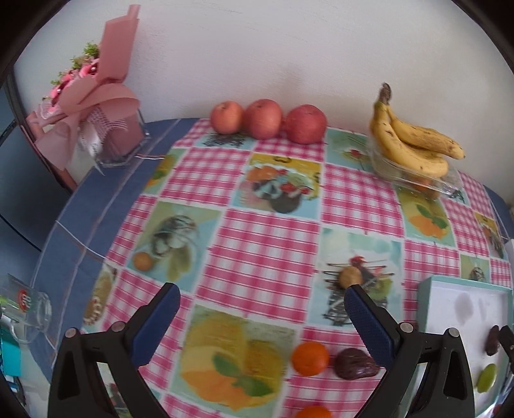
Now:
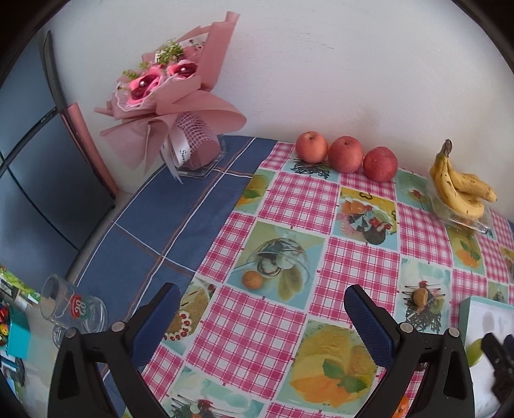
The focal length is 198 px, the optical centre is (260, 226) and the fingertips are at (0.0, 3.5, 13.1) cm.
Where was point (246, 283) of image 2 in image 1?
[135, 264]
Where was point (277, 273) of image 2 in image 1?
[167, 253]
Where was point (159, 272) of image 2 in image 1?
[82, 262]
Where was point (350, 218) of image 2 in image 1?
[256, 185]
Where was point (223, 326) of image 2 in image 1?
[122, 309]
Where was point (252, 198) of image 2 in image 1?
[159, 178]
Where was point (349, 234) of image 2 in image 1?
[251, 203]
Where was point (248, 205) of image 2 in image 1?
[153, 186]
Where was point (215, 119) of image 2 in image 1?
[111, 108]
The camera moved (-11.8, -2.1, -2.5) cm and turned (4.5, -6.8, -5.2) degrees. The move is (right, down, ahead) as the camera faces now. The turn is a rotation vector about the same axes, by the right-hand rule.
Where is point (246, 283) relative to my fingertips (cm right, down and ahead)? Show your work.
Match in image 1: (135, 264)
Lens distortion: too large to triangulate
Estimated depth ~ 24.7 cm
Right of the camera ~ -1.8 cm
Down from the camera ~ 7.3 cm
Offset = (right, down, depth) - fingertips = (-1.8, 7.3, 24.7) - (0.0, 3.5, 13.1) = (-1.8, 3.8, 11.6) cm
Is that point where the fingertips would close? no
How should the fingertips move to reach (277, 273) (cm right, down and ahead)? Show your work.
Match in image 1: (167, 253)
Lens distortion: too large to triangulate
Estimated depth ~ 26.9 cm
Right of the camera = (x - centre x) * depth / focal length = (277 - 260) * 26.9 / 198 = 2.3 cm
Down from the camera = (y - centre y) * depth / focal length = (273 - 226) * 26.9 / 198 = 6.4 cm
Offset = (right, down, depth) - fingertips = (2.3, 6.4, 26.9) - (0.0, 3.5, 13.1) = (2.3, 2.9, 13.8) cm
Is that point where the fingertips would close? no
